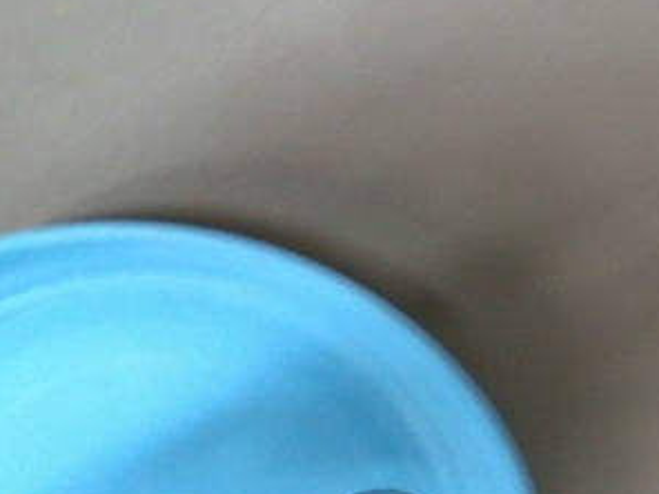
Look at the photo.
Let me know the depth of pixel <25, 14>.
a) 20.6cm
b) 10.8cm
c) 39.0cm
a
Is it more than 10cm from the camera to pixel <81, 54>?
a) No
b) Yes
b
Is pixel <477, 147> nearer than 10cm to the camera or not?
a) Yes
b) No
b
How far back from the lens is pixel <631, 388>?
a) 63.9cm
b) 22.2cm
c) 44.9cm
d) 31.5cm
b
